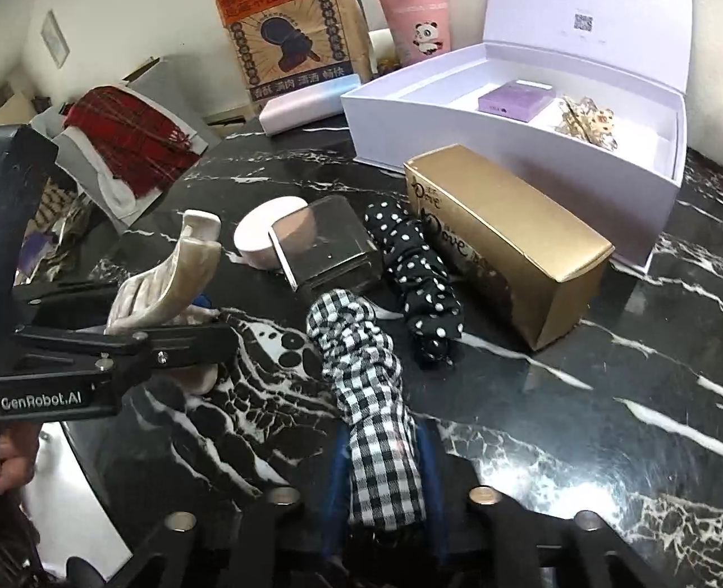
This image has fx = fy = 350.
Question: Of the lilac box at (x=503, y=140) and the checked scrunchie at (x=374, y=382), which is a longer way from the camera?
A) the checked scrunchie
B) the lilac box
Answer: B) the lilac box

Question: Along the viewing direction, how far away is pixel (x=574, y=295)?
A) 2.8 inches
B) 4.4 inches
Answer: B) 4.4 inches

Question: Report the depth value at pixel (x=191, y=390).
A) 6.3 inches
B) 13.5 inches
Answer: A) 6.3 inches

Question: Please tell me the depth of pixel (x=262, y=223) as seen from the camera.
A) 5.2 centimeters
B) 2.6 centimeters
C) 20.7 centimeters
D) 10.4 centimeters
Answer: C) 20.7 centimeters

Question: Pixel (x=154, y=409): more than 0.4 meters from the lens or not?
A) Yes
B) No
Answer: B) No

